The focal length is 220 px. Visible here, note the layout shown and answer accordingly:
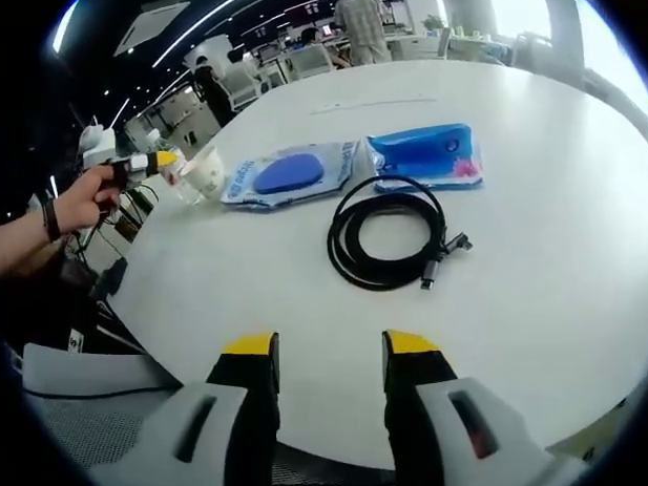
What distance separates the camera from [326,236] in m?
0.224

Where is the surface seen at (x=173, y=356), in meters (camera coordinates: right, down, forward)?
(-0.178, 0.134, 0.192)

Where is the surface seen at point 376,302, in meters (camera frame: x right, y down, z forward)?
(0.041, 0.047, 0.167)

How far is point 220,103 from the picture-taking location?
266.1cm

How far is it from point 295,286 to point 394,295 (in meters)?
0.089

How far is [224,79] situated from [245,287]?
10.129ft

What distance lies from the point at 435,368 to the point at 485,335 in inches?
3.57

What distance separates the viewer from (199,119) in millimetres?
3435

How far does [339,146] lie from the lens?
294mm

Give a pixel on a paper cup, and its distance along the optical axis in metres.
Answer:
(206, 174), 0.303 metres

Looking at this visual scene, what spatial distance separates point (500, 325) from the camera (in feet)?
0.383

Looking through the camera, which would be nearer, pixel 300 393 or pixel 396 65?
pixel 300 393

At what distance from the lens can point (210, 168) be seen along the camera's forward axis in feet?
0.994

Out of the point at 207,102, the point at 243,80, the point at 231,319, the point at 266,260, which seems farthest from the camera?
the point at 207,102

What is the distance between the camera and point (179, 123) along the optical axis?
3.622m

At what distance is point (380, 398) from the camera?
0.400 feet

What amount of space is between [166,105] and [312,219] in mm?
5735

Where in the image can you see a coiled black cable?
(388, 245)

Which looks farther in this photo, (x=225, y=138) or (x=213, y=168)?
(x=225, y=138)
